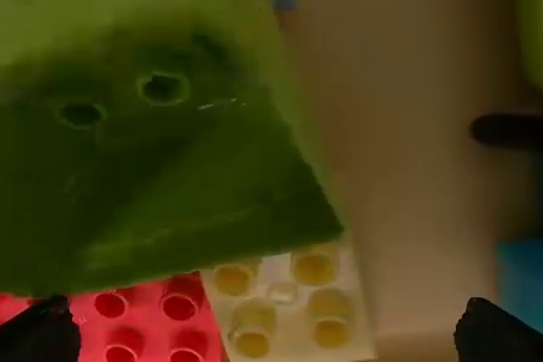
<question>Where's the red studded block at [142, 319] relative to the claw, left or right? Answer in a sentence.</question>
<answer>To bring the tool in line with the red studded block at [142, 319], nudge it left.</answer>
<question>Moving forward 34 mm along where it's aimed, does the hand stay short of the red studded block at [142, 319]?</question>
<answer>No</answer>
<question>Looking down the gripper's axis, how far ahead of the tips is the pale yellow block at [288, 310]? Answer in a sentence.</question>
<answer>The axial distance from the jaws to the pale yellow block at [288, 310] is 8 mm.</answer>
